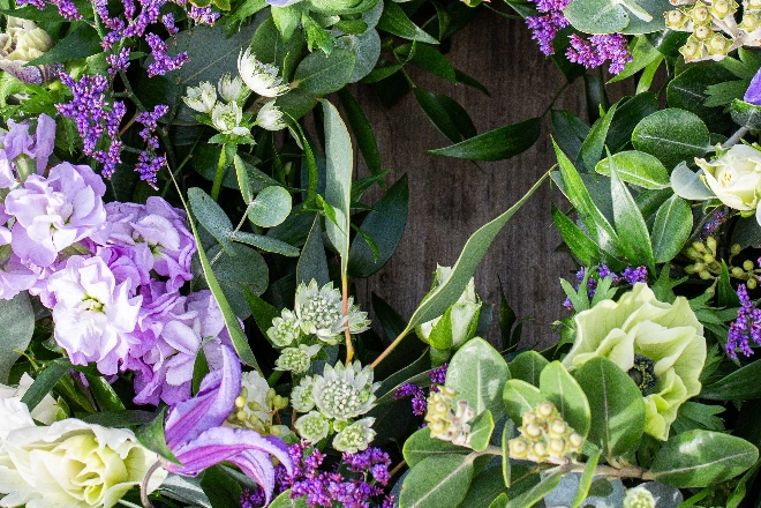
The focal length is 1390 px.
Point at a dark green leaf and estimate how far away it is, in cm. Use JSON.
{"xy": [494, 141], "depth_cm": 52.1}
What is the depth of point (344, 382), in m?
0.448
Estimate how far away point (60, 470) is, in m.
0.447
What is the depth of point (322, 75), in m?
0.493
